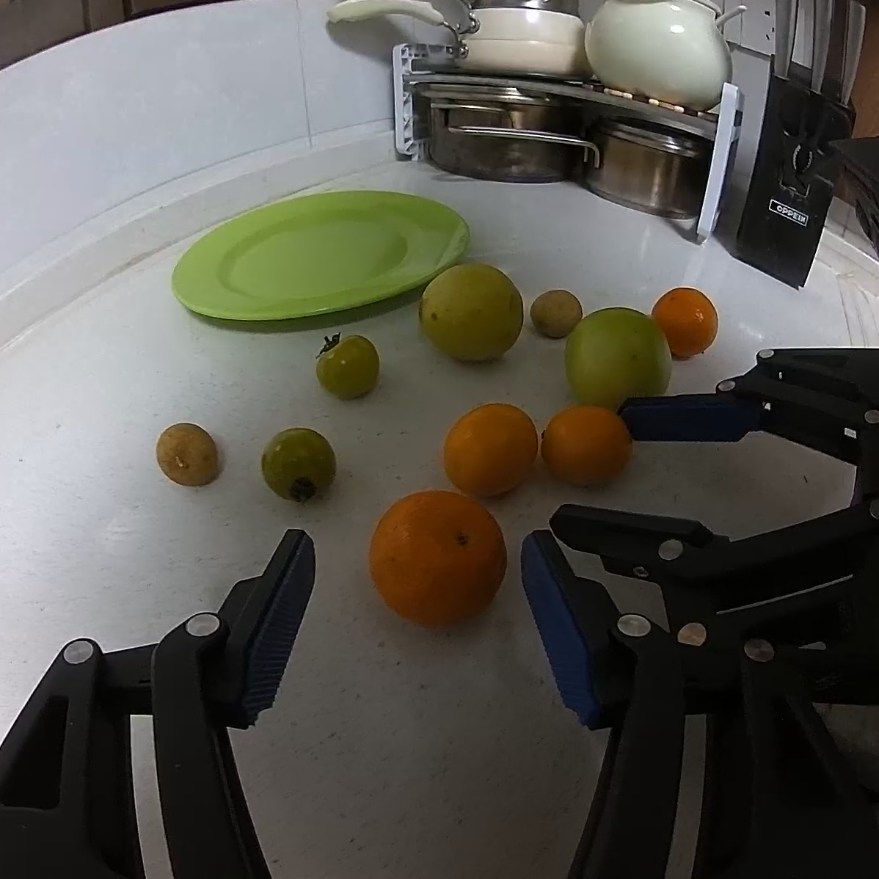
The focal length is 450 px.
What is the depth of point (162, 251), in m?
0.375
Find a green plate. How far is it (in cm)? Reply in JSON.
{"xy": [314, 254], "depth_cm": 32.0}
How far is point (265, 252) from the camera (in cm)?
33.1
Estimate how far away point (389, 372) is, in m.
0.226
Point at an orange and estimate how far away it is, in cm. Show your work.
Pixel: (436, 546)
Edge pixels: (374, 531), (500, 583)
Span in pixels = √((500 − 374)² + (583 − 531)²) = 136 px
Physical span ≈ 4.0 cm
Depth = focal length × physical span / span in pixels = 450 × 4.0 / 136 = 13.2 cm
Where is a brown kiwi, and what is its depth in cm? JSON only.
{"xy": [188, 456], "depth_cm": 16.5}
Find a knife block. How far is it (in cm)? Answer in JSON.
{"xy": [771, 251], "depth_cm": 31.4}
